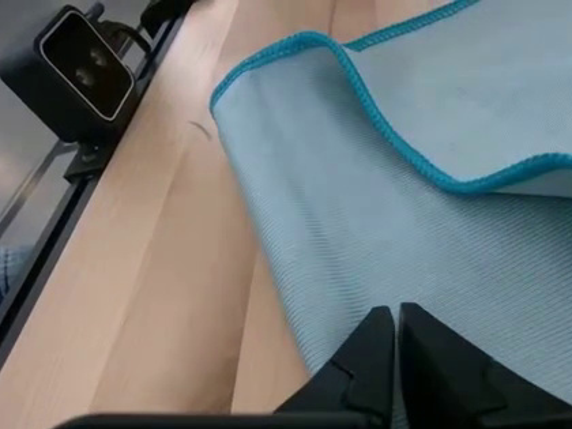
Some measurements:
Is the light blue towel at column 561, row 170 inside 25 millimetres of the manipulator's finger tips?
no

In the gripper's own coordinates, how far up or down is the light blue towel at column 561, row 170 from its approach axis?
36 millimetres up

